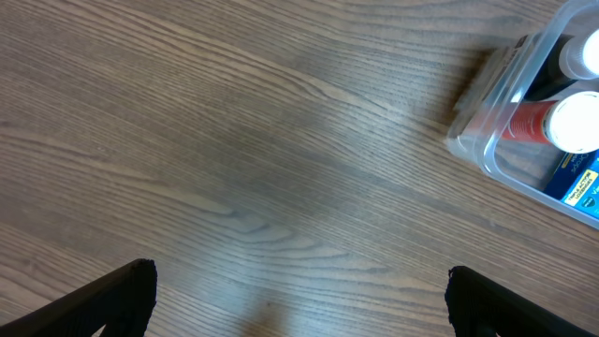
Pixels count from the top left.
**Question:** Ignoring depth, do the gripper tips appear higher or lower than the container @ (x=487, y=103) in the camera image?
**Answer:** The gripper tips are lower in the camera image.

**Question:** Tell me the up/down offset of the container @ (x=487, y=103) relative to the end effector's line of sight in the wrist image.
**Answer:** Moving 8 millimetres up aligns it.

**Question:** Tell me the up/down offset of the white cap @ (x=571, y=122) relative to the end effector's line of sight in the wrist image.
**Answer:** Moving 21 millimetres up aligns it.

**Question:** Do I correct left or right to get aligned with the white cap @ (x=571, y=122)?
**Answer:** I'd say right.

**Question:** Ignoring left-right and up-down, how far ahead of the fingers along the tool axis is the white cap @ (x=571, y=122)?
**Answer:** 97 millimetres or so.

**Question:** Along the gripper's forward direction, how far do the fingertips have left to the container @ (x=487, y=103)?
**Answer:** 191 millimetres forward.

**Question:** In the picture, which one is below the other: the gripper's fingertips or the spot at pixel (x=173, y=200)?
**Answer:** In the picture, the gripper's fingertips are below the spot at pixel (x=173, y=200).

